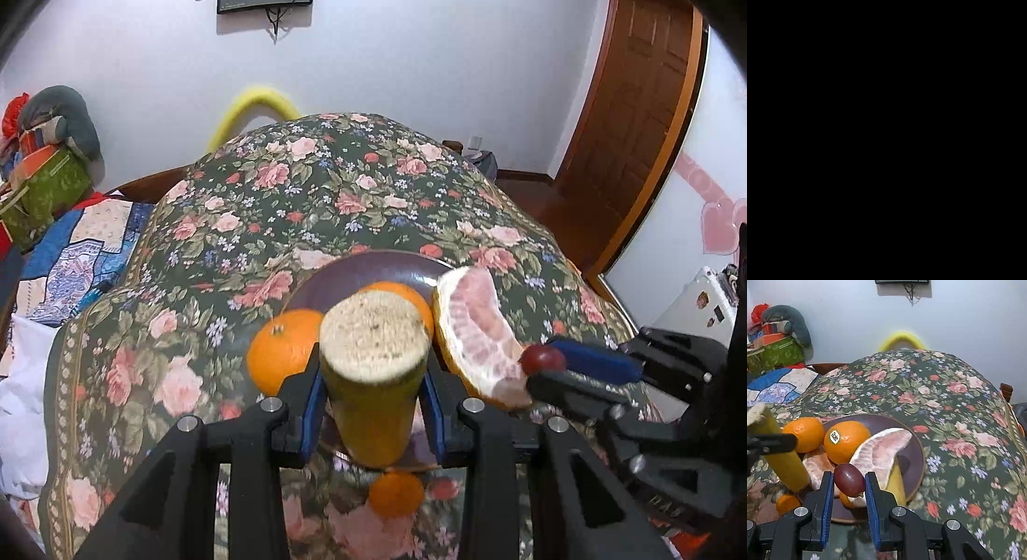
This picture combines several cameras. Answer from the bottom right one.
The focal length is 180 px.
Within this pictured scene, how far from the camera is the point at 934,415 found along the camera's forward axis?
0.385m

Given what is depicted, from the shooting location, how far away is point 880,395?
19.25 inches

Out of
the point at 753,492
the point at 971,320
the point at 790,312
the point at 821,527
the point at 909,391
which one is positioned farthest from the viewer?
the point at 790,312

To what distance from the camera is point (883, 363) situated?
0.593 meters

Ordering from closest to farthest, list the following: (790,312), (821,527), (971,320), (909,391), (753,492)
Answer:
1. (821,527)
2. (753,492)
3. (909,391)
4. (971,320)
5. (790,312)

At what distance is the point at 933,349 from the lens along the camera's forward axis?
4.353ft

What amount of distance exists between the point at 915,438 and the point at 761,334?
5.625 ft

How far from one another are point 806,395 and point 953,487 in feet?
1.668

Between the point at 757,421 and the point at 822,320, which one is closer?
the point at 757,421

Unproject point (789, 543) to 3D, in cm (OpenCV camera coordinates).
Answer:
(-3.3, 4.5, 4.6)

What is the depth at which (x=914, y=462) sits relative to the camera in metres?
0.236

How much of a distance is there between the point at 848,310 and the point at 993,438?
144.2 centimetres

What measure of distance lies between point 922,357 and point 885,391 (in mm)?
214

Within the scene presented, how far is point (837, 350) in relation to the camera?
1.533 meters

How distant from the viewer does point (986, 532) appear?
16.7 centimetres

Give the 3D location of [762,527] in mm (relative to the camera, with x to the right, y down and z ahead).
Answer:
(-51, 47, 53)

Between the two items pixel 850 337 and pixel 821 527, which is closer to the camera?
pixel 821 527

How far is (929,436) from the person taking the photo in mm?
300

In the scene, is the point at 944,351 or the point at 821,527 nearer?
the point at 821,527

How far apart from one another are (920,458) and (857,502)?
0.119 metres

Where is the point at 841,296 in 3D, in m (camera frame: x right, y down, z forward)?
(-0.308, -1.041, 1.207)

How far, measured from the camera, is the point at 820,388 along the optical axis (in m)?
0.541

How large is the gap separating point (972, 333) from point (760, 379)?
150.2cm
